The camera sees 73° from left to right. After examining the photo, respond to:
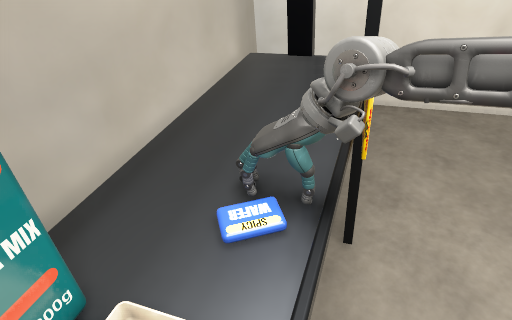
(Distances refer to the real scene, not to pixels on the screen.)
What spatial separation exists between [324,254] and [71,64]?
0.514m

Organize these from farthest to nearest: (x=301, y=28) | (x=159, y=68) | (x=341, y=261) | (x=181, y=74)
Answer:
(x=341, y=261) → (x=301, y=28) → (x=181, y=74) → (x=159, y=68)

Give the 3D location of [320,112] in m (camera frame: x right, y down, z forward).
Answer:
(0.078, -0.057, 0.415)

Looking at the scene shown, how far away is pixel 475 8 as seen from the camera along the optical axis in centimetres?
210.4

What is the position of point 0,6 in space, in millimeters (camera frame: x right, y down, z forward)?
(-348, -209, 468)

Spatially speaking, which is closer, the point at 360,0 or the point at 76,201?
the point at 76,201

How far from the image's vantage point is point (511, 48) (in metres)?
0.285

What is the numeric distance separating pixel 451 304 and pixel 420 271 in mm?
159

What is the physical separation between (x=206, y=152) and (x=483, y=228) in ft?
4.838

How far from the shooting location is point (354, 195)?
137.6 centimetres

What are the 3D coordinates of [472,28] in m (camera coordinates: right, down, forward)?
(1.364, -0.829, 2.166)

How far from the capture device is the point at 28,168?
53.9 cm

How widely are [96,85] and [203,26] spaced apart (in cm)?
44.0

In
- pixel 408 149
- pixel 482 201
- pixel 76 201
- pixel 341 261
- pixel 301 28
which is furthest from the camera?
pixel 408 149

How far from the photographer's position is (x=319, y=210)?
19.99 inches

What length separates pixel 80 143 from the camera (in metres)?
0.627

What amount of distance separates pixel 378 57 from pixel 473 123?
2.387 meters

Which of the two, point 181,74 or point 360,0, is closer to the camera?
point 181,74

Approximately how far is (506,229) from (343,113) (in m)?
1.569

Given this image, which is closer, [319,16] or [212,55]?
[212,55]

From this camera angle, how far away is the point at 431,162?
1.993m

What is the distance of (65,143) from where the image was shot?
0.597 m

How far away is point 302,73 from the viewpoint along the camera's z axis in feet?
3.184
